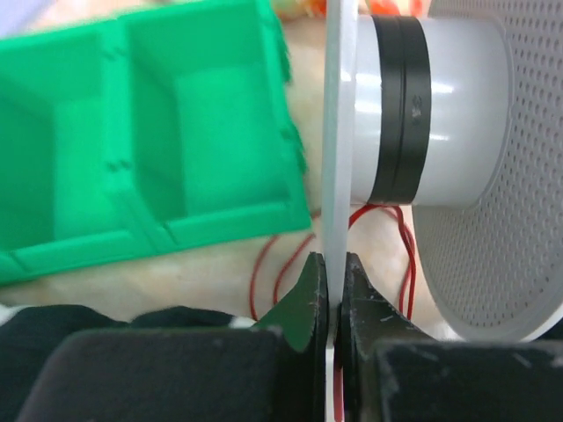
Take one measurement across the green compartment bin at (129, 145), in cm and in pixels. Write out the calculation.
Real size ≈ 18.0 cm
Edge pixels: (95, 23), (138, 257)
Size in the image = √((138 − 95)² + (257 − 23)²) = 238 px
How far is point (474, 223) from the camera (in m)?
0.15
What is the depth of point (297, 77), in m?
0.35
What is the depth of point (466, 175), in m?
0.14
